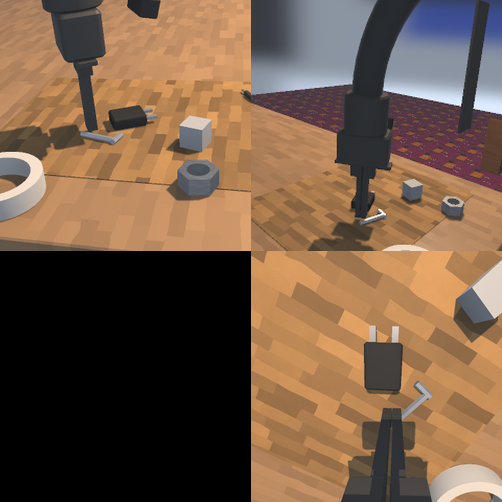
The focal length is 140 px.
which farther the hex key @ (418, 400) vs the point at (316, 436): The point at (316, 436)
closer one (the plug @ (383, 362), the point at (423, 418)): The plug @ (383, 362)
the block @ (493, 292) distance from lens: 10 cm
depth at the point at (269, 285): 15 cm
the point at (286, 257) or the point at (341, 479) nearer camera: The point at (286, 257)
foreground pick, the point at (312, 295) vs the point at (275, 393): The point at (312, 295)
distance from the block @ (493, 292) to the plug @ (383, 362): 10 cm
